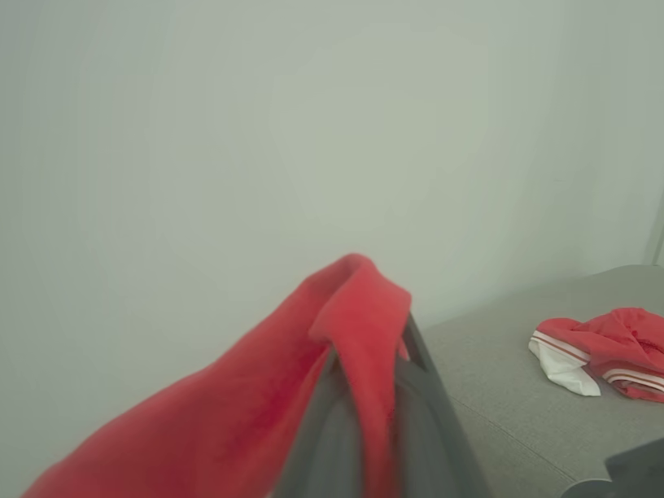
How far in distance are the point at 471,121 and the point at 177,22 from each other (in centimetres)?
54.6

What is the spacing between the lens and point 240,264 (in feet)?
2.069

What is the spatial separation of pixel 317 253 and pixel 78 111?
0.373m

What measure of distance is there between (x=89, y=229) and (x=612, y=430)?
672mm

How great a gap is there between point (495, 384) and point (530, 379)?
0.049 m

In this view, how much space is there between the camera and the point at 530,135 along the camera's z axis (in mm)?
913

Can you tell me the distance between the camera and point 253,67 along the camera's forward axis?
0.561m

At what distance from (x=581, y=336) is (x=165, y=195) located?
0.585m

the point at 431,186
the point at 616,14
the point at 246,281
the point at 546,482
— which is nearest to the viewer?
the point at 546,482

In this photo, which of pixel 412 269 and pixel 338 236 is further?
pixel 412 269

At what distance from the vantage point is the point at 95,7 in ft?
1.508

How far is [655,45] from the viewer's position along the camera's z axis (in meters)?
0.996

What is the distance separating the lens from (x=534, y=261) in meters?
1.117

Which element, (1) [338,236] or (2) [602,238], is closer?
(1) [338,236]

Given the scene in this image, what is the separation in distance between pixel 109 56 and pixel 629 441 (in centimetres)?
72.9

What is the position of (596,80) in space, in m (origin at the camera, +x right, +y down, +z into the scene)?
(0.679, -0.438, 0.961)

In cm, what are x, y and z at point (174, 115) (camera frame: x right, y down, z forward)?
(-19.1, -16.3, 52.9)

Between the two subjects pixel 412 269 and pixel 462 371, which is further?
pixel 412 269

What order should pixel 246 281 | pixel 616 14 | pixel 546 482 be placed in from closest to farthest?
pixel 546 482, pixel 246 281, pixel 616 14

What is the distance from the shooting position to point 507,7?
0.748m

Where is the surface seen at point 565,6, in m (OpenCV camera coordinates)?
(0.511, -0.537, 0.834)

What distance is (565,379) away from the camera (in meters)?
0.486

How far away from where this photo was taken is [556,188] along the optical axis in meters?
1.058
